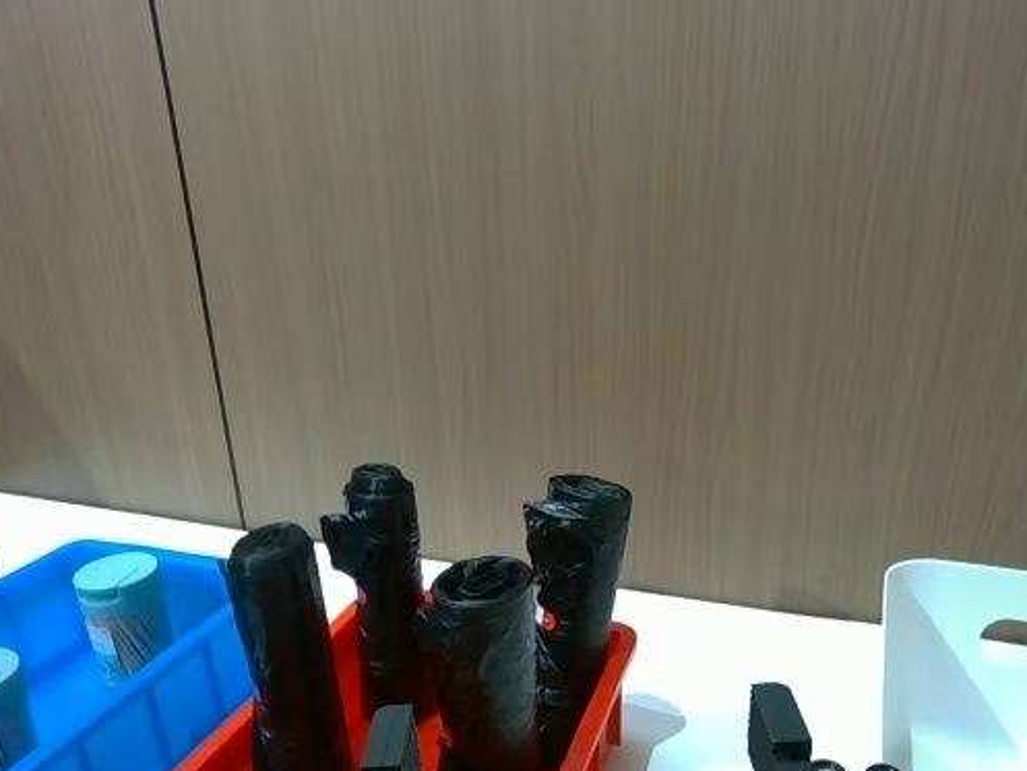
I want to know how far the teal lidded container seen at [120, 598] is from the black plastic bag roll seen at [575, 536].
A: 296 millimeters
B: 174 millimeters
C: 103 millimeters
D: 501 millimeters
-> A
